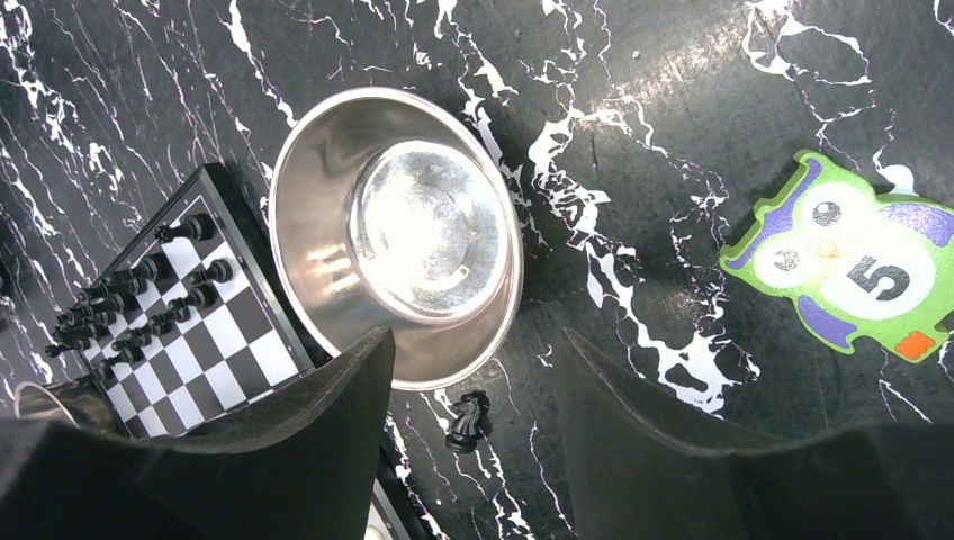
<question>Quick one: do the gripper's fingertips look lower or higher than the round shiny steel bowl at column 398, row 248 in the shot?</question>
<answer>lower</answer>
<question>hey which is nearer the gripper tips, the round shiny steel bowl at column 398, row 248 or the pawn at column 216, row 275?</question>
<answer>the round shiny steel bowl</answer>
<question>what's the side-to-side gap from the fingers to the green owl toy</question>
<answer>123 mm to the right</answer>
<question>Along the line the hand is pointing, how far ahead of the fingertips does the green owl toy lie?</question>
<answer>28 mm</answer>
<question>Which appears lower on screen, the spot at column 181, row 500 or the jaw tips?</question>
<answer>the spot at column 181, row 500</answer>
